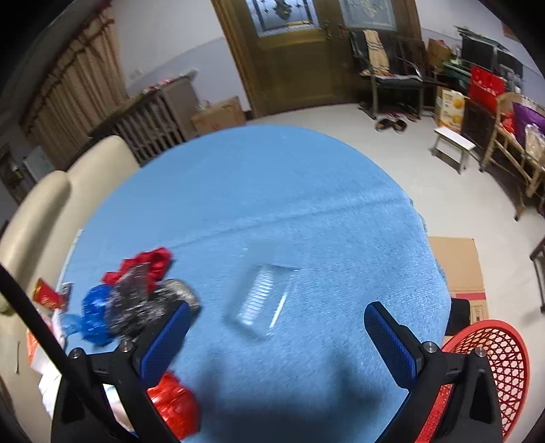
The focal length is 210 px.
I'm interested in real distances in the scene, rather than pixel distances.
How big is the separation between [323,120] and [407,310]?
2.095 metres

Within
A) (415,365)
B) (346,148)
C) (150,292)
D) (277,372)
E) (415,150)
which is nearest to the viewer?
(415,365)

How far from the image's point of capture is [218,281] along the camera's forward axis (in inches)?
9.02

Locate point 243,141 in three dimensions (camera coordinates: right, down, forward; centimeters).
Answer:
(-7.4, -22.8, 44.5)

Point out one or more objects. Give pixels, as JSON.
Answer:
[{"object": "red basket", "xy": [511, 372]}, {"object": "clear plastic box", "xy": [262, 300]}, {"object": "flat cardboard sheet", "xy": [456, 265]}]

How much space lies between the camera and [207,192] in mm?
347

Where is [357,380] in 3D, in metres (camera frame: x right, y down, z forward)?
(0.068, 0.116, 0.135)

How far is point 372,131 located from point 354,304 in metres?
1.822

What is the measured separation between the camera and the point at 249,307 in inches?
7.92

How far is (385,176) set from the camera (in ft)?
0.886

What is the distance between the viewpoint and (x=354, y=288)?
185 mm

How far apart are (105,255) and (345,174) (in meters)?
0.484

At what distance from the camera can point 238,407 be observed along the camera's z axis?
5.56 inches

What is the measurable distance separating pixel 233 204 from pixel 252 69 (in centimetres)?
228.1

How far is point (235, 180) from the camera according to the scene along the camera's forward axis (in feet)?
1.134

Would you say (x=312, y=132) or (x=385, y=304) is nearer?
(x=385, y=304)

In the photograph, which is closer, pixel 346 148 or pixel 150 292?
pixel 150 292

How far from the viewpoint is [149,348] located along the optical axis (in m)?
0.063
